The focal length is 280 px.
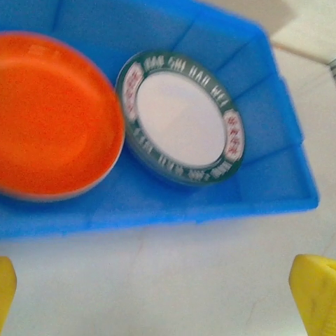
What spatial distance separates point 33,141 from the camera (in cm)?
22.8

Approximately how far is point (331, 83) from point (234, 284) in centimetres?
54.8

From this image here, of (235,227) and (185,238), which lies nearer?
(185,238)

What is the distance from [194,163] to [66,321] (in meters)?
0.205

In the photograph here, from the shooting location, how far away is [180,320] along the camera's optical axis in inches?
11.07

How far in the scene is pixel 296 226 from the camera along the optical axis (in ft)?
1.394

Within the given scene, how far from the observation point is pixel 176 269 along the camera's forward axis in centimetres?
29.7

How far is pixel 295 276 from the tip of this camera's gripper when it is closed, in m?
0.048

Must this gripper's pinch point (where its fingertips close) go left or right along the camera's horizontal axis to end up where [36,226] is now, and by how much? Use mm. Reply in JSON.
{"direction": "left", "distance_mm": 70}

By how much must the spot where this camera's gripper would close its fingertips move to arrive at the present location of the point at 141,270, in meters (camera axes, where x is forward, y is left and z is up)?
(0.183, 0.021, -0.069)

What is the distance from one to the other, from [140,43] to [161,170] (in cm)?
16.6

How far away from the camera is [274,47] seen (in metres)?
0.598

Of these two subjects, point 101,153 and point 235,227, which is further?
point 235,227

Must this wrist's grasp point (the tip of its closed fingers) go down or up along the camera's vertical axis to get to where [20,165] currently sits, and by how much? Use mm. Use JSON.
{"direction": "up", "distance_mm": 37}

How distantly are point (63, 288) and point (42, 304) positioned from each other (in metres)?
0.020

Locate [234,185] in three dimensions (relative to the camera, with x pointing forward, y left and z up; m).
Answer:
(0.376, -0.088, -0.024)

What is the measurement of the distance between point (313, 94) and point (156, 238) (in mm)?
484

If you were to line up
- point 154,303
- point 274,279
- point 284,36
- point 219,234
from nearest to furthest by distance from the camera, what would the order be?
1. point 154,303
2. point 219,234
3. point 274,279
4. point 284,36

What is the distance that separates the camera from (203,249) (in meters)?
0.324

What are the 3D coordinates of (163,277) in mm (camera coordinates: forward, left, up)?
(287, 4, -114)

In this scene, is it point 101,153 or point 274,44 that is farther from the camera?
point 274,44

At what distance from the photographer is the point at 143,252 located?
28.3 cm

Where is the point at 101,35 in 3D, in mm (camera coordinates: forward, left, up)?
(312, 77, 154)

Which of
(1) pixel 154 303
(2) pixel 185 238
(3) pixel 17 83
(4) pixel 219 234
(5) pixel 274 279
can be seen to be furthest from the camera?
(5) pixel 274 279

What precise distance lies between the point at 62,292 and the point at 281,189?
10.13 inches

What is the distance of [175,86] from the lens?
36.0cm

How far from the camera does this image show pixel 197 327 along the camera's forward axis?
289 mm
